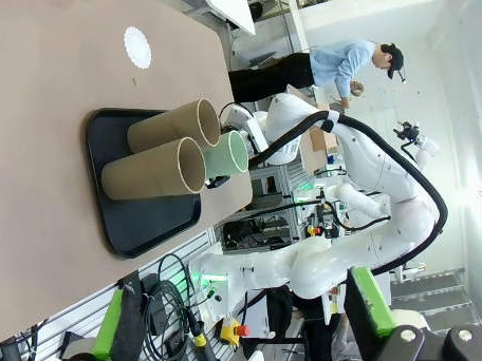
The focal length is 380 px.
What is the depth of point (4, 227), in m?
0.430
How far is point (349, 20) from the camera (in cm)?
374.0
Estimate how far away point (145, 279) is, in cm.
89.6
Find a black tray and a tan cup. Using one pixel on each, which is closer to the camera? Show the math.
Black tray: at (137, 226), depth ~ 68.1 cm
Tan cup: at (168, 169), depth ~ 54.9 cm
Comparison: 54.9 < 68.1
Closer to the camera: tan cup
